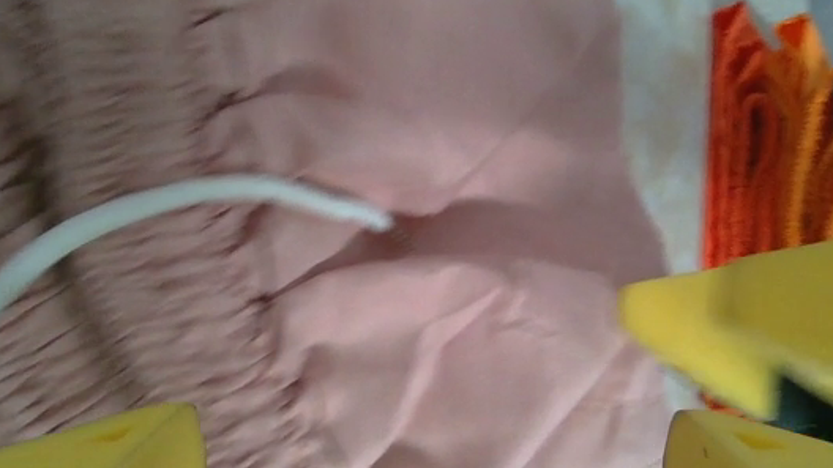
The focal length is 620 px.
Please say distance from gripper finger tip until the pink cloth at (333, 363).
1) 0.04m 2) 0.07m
2
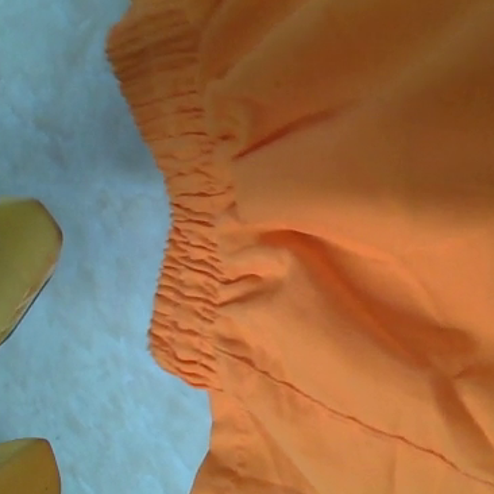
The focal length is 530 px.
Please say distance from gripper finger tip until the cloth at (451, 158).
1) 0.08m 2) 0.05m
1
